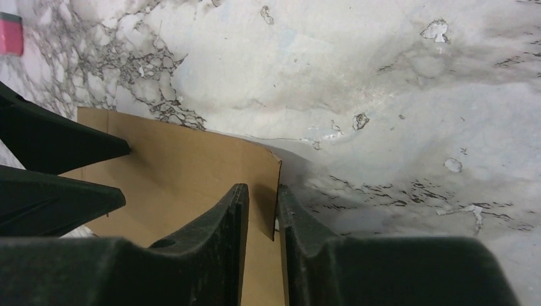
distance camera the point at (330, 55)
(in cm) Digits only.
13.4
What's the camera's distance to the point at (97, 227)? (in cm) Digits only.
30.4
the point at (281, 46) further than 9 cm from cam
yes
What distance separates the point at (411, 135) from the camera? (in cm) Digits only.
11.7
